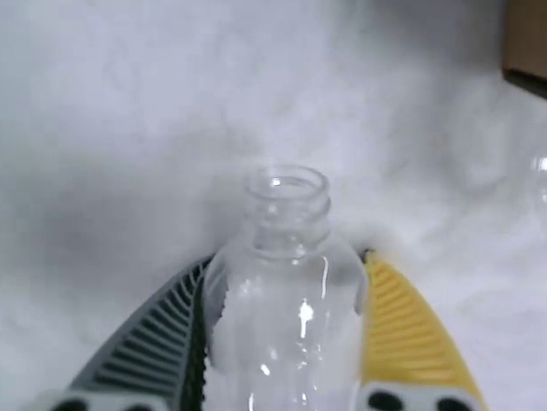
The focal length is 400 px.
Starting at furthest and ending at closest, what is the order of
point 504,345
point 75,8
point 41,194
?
point 504,345, point 41,194, point 75,8

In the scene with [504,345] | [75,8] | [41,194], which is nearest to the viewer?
[75,8]

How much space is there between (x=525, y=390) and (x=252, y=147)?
0.141 meters

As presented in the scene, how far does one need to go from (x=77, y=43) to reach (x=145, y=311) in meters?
0.073

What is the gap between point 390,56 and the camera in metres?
0.096

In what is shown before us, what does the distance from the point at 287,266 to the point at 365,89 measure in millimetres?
62

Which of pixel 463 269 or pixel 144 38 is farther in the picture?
pixel 463 269

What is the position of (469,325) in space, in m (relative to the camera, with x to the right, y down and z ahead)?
(0.067, 0.041, 0.136)

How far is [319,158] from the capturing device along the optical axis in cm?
10.8

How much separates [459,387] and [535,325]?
2.52 inches

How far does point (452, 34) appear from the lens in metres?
0.094

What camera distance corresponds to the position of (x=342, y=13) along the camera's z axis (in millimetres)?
91

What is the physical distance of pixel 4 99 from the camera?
9.8 centimetres

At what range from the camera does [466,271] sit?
126mm

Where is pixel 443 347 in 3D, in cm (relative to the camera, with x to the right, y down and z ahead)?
(4.5, 3.8, 10.7)

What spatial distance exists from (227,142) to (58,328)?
8.6 cm

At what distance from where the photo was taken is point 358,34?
0.094 metres

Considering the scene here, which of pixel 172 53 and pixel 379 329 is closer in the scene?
pixel 172 53

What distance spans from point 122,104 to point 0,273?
6.8cm

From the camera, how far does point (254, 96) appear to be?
9.9cm

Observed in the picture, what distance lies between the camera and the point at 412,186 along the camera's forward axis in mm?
112

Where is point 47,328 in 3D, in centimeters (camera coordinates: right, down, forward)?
(-7.4, 4.0, 13.1)

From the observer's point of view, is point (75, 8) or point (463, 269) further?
point (463, 269)
